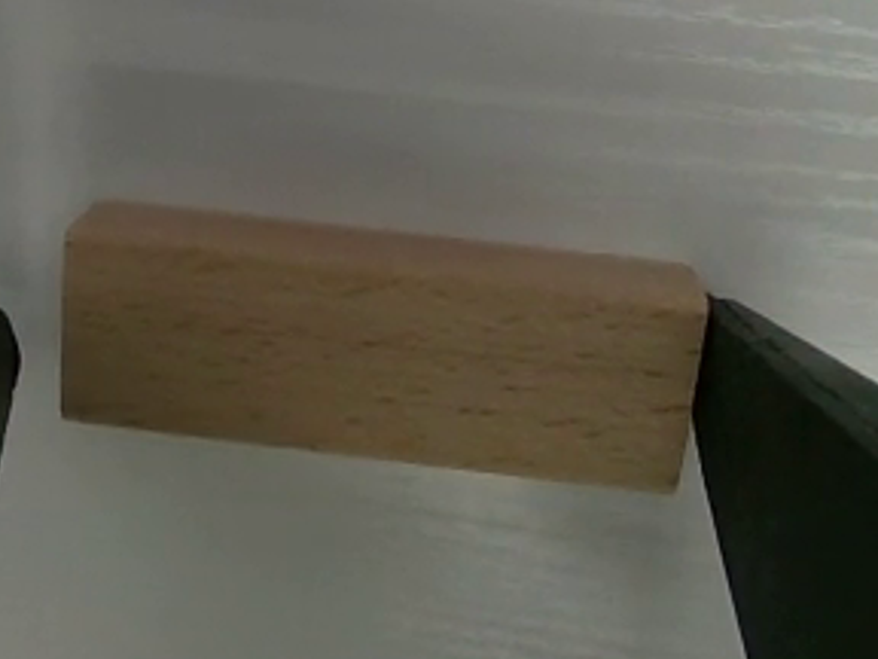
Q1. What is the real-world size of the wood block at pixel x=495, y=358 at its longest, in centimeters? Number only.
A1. 7.4

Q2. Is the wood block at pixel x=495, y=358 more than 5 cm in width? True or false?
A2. false

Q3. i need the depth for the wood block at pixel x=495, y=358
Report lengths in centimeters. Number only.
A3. 14.0

